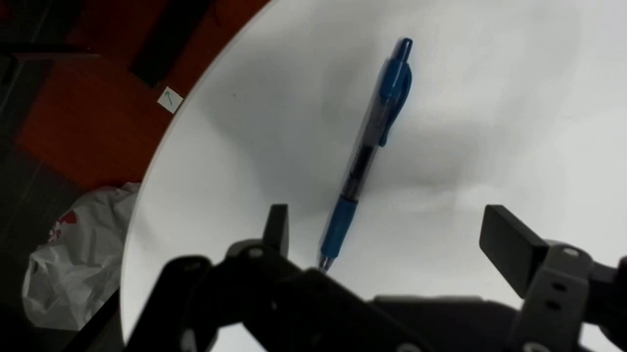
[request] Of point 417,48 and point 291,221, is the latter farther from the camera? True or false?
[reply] True
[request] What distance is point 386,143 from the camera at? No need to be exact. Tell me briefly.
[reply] Around 201 mm.
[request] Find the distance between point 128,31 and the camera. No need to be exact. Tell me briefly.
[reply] Roughly 878 mm from the viewpoint.
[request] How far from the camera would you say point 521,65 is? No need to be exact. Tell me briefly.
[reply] About 185 mm from the camera.
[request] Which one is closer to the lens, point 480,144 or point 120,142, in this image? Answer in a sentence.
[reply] That's point 480,144.
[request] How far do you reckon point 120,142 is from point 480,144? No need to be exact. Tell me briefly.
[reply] Close to 1017 mm.
